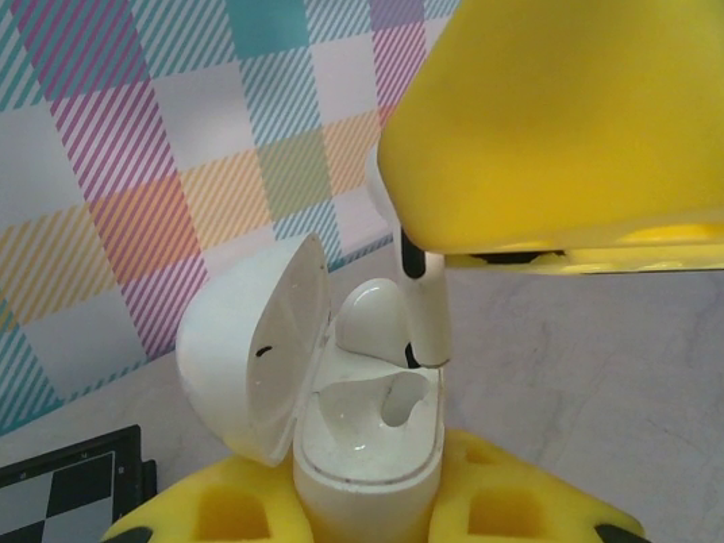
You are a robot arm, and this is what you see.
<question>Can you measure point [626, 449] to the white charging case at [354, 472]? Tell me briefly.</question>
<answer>Estimated: 0.391 meters.</answer>
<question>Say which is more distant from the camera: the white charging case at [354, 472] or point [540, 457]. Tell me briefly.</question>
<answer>The farther one is point [540, 457].</answer>
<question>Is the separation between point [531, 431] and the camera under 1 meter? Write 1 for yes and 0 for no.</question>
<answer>1</answer>
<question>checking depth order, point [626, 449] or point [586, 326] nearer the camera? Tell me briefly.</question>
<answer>The nearer one is point [626, 449].</answer>
